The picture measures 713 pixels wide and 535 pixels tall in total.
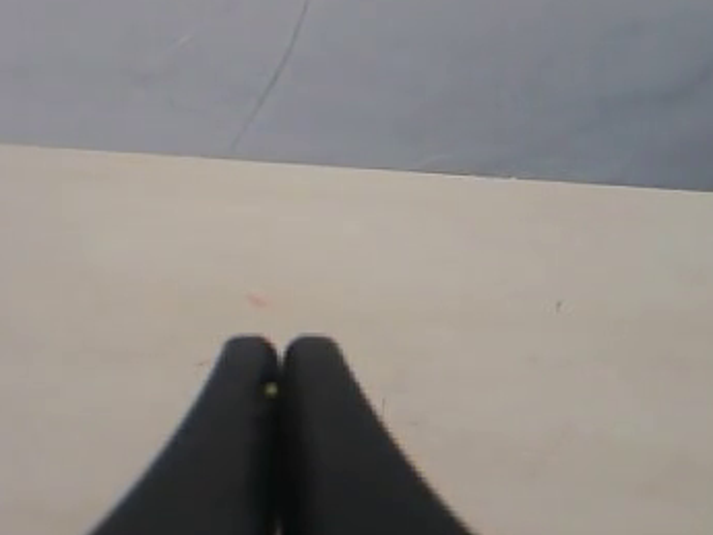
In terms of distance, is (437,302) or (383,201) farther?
(383,201)

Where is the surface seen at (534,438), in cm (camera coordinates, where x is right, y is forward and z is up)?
(7.7, 46.8, -7.4)

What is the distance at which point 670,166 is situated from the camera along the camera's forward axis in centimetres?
85.8

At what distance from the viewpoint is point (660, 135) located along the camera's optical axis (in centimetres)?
84.6

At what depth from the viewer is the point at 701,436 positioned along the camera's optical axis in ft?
1.578

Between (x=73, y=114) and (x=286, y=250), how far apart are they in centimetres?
29.5

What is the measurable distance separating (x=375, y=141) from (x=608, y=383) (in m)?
0.370

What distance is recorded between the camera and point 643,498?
1.453 feet

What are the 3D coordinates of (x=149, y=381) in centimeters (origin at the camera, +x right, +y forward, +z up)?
(-9.5, 47.4, -5.2)

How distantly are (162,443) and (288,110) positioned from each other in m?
0.421

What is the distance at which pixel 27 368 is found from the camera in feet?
1.548

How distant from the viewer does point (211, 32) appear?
0.775 m

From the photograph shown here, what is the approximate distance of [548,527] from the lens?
424mm

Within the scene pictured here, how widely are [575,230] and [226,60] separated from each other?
12.23 inches

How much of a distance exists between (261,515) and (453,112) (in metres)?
0.756

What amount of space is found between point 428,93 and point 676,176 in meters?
0.219

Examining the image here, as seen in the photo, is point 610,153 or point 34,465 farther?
point 610,153

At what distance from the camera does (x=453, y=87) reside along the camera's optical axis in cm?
81.5

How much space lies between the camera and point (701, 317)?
0.568 metres

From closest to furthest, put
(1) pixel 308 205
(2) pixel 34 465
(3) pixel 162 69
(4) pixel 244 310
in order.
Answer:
(2) pixel 34 465 < (4) pixel 244 310 < (1) pixel 308 205 < (3) pixel 162 69

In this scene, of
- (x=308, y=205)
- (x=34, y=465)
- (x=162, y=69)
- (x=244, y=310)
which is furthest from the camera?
(x=162, y=69)

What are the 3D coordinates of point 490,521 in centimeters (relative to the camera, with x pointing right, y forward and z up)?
(5.2, 42.3, -9.8)

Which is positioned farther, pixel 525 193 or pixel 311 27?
pixel 311 27
